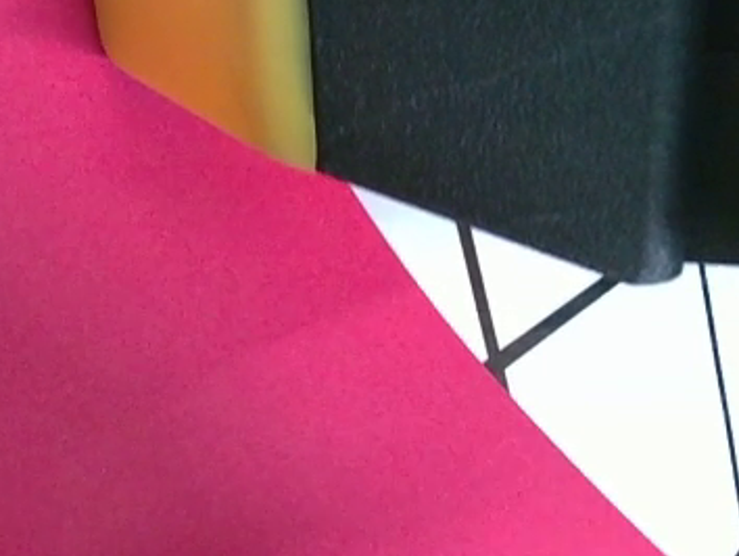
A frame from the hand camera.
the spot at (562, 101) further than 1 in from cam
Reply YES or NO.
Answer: YES
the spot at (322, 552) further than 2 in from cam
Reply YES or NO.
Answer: YES
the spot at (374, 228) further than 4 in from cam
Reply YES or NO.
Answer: YES
